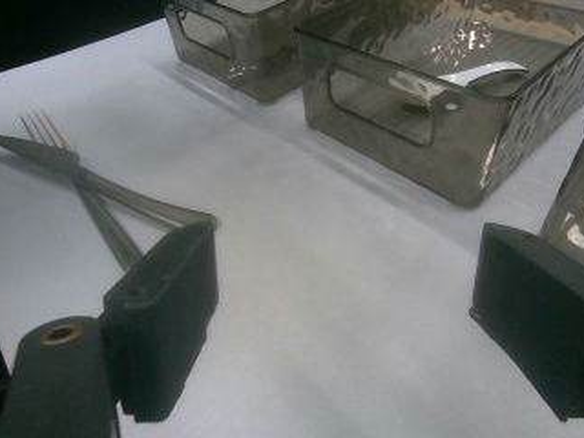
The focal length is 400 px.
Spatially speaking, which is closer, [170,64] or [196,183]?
[196,183]

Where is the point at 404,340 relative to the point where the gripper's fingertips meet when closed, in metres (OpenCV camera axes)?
(0.039, 0.051, 0.074)

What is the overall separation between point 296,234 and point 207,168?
9.6cm

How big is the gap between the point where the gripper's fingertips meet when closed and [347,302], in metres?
0.10

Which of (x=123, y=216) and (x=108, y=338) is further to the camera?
(x=123, y=216)

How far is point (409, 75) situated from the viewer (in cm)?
20.9

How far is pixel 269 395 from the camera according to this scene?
176mm

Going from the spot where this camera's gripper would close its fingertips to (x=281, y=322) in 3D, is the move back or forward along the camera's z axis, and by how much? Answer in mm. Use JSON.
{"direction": "forward", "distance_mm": 88}

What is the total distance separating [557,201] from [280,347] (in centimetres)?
15.1

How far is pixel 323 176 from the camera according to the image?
10.75 inches

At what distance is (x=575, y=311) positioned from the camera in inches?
2.69

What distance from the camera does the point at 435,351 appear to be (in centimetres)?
18.0

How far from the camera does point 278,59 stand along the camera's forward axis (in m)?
0.32

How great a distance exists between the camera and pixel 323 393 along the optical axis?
17.4 cm

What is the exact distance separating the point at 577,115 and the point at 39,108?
1.517ft

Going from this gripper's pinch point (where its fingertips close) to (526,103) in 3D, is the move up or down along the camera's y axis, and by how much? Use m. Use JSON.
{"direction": "up", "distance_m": 0.067}

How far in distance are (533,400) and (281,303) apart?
0.12 m

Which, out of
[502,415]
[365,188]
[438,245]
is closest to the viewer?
[502,415]

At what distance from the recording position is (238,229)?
0.25 metres

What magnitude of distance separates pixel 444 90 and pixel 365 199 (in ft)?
0.27

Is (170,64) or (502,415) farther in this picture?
(170,64)

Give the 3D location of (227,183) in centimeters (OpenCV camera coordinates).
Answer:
(-4.5, -2.5, 27.9)

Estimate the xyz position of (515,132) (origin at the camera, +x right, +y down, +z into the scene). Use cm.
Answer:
(12.4, -4.8, 21.3)

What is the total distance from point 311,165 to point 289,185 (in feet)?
0.08

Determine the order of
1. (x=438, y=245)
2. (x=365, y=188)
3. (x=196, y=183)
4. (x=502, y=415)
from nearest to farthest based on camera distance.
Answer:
(x=502, y=415), (x=438, y=245), (x=365, y=188), (x=196, y=183)

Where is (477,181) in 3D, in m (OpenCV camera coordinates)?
(0.106, -0.021, 0.221)

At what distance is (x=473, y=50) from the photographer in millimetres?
375
